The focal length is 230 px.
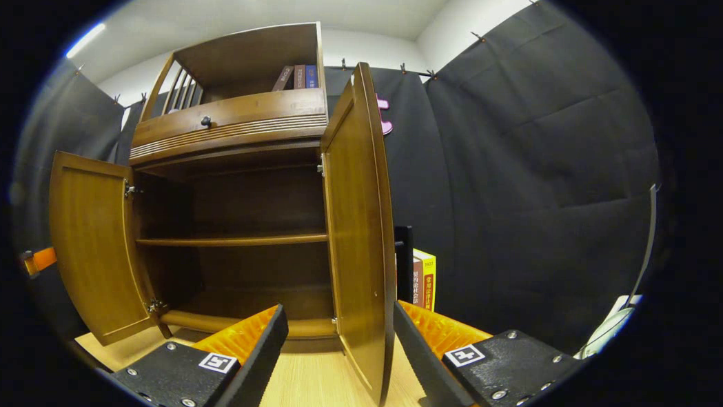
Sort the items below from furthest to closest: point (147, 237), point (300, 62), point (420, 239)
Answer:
point (420, 239), point (300, 62), point (147, 237)

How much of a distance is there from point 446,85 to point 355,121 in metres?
1.256

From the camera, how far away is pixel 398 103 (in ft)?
3.812

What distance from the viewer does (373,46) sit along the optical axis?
1.630m

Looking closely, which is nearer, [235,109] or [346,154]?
[346,154]

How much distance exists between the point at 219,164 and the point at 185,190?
325 millimetres

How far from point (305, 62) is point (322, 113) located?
0.584 m

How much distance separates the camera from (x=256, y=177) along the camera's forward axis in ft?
2.464

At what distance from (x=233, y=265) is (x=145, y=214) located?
42.9cm

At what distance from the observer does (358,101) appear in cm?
21.3

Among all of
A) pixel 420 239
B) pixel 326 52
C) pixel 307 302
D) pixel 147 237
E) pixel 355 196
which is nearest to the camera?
pixel 355 196

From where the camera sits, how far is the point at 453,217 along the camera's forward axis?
1.115 m

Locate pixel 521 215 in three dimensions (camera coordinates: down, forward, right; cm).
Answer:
(5.7, 76.0, 69.4)

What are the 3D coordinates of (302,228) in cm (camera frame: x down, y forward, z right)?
(10.4, 76.8, -21.3)

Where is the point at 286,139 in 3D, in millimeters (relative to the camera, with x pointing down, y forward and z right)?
(-164, 447, -164)

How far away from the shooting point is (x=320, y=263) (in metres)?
0.806

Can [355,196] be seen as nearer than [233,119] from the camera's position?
Yes

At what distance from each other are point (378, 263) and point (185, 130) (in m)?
0.575

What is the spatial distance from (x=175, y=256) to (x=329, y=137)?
0.722 meters

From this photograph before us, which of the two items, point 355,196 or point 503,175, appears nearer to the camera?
point 355,196

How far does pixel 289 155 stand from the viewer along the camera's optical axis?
0.542m

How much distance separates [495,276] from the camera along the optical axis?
85.2cm

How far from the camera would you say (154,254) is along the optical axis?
0.431 metres
